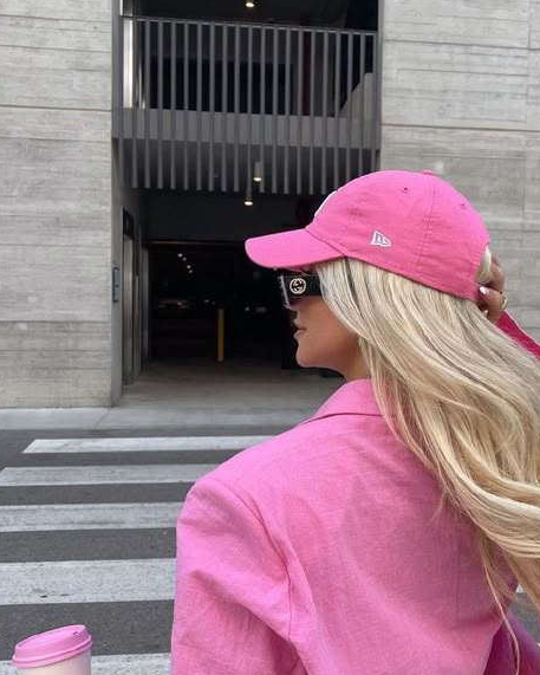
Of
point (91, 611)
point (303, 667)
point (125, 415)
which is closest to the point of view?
point (303, 667)

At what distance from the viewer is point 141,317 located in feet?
56.7

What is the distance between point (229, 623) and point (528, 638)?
0.64 meters

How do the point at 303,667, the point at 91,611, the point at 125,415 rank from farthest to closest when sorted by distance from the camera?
1. the point at 125,415
2. the point at 91,611
3. the point at 303,667

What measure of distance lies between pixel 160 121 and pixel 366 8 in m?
4.56

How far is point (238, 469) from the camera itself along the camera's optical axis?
0.95m

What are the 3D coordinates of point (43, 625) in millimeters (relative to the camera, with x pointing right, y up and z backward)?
(-1145, -1462, -4317)

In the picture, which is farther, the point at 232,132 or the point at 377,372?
the point at 232,132

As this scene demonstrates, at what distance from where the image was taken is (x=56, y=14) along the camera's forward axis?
11.4 meters

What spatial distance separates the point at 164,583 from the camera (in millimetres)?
4867

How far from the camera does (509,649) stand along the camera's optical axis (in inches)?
49.4

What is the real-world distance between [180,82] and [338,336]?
19.7 metres

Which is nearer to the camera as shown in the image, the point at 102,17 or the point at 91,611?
the point at 91,611

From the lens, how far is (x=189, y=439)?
373 inches

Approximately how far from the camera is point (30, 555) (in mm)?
5405

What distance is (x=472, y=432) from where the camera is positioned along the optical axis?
101 cm

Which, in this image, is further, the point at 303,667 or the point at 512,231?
the point at 512,231

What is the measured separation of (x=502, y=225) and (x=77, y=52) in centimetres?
636

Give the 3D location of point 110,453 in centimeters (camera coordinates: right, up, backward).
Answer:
(-162, -119, -870)

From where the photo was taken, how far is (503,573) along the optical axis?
1.08 m

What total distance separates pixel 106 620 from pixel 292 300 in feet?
11.9

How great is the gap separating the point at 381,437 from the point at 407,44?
11.8 metres

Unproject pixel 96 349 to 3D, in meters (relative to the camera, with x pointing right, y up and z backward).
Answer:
(-2.37, -0.17, -11.68)
